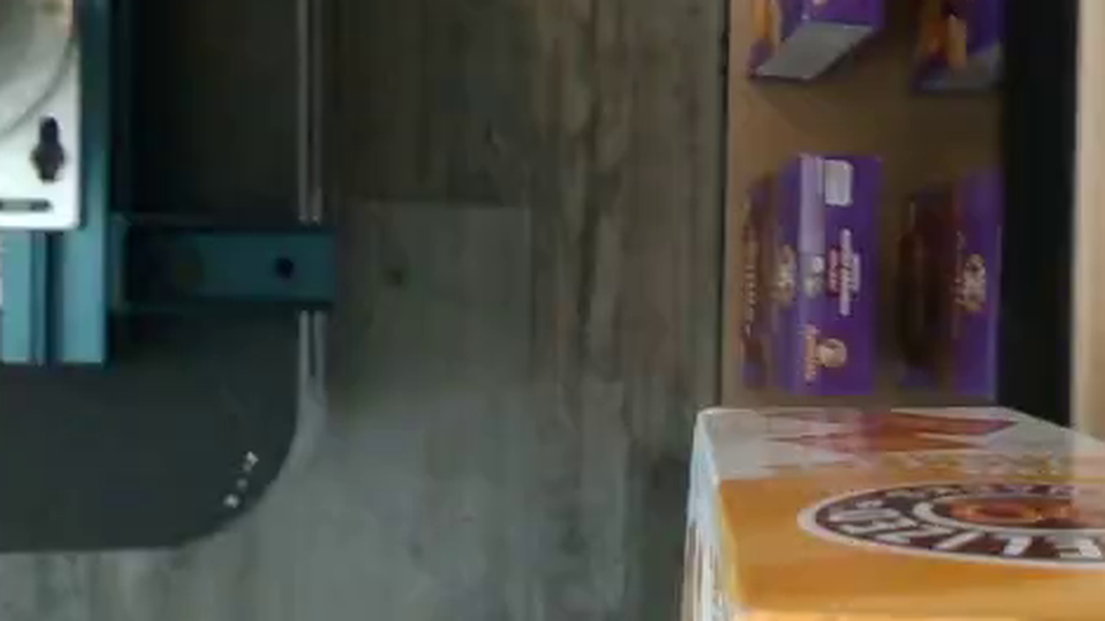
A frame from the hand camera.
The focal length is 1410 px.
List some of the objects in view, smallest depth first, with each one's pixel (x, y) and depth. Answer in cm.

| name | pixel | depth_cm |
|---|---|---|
| purple snack box | [826, 208] | 81.2 |
| purple snack box | [951, 245] | 90.9 |

